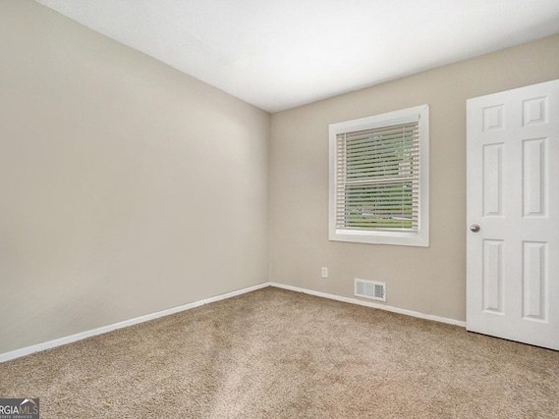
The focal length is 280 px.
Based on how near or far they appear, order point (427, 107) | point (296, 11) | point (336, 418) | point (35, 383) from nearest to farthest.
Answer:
point (336, 418) < point (35, 383) < point (296, 11) < point (427, 107)

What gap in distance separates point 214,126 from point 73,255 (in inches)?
77.4

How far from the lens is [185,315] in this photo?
9.52 ft

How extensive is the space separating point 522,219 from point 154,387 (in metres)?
2.96

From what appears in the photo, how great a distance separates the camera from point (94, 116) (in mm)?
2428

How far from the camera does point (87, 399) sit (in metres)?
1.59

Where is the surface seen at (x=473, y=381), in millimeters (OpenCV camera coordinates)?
(1230, 1091, 1695)

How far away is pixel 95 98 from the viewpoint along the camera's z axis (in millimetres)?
2433

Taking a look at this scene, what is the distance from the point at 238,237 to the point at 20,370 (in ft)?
7.30

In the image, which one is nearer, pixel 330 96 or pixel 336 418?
pixel 336 418

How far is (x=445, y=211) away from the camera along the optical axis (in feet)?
8.73

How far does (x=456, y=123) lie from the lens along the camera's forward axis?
2606 millimetres

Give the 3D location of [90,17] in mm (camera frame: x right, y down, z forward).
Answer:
(-1498, -1536, 2276)

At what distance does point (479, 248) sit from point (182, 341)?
2.67 metres

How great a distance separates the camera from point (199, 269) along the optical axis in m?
3.22

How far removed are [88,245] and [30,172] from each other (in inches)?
26.8

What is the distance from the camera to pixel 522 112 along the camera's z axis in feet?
7.20

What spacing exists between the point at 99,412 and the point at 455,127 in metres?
3.43

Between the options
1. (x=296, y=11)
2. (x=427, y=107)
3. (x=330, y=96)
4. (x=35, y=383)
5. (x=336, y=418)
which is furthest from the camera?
(x=330, y=96)

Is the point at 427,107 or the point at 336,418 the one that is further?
the point at 427,107

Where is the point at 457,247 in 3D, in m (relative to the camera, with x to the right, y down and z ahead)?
(1.72, 0.37, 2.59)

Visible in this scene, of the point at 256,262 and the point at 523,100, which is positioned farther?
the point at 256,262

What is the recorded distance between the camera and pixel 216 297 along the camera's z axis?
3379 mm
